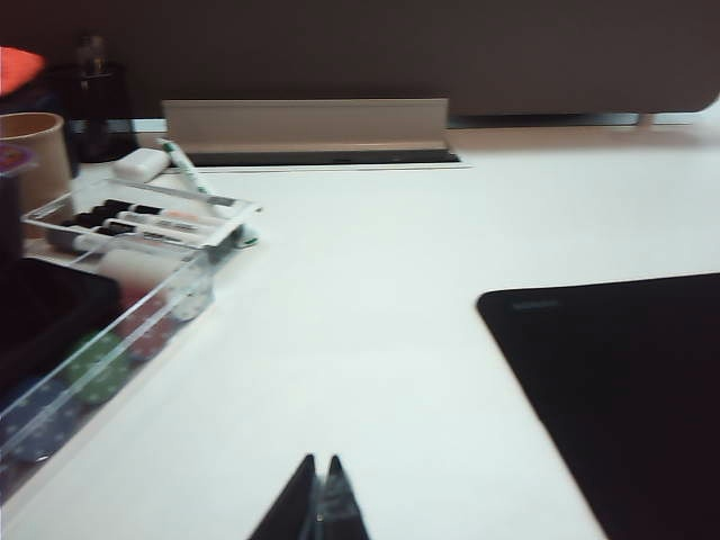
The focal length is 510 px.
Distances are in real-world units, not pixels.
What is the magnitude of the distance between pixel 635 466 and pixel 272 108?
566mm

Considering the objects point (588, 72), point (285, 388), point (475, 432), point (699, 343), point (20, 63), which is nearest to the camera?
point (475, 432)

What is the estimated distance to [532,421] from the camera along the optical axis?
0.286 metres

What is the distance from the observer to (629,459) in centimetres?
26.2

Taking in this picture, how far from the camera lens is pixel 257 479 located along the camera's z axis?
25.2cm

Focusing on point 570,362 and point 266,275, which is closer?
point 570,362

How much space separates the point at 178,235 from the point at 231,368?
0.154m

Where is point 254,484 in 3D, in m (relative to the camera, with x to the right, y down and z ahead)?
(-0.056, 0.104, 0.250)

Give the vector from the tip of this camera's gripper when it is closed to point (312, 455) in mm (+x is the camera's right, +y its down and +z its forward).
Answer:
(-19, 54, 160)

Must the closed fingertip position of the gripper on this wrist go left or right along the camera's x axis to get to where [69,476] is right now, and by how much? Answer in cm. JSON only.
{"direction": "left", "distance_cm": 13.9}

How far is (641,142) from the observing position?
2.309 ft

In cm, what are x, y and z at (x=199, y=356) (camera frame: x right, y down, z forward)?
(-10.9, 5.4, 32.8)

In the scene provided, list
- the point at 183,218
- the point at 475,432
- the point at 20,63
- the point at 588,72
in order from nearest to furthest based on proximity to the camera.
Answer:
the point at 475,432, the point at 183,218, the point at 20,63, the point at 588,72

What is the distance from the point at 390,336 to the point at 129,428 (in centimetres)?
16.4

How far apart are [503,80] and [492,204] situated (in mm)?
259

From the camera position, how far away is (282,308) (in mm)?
372

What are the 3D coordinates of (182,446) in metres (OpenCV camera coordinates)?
(-0.098, 0.092, 0.269)

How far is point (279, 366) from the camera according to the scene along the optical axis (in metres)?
0.321

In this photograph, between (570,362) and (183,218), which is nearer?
(570,362)

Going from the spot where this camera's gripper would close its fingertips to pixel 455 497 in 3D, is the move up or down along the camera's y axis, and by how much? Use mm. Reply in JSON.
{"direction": "down", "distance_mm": 71}

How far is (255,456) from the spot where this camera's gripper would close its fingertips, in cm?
18.5

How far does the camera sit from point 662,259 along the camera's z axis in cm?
43.9

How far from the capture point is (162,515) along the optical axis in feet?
0.774

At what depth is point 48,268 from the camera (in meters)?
0.318

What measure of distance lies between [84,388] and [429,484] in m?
0.187

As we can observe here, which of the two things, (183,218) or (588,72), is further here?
(588,72)

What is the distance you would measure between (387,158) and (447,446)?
1.447 ft
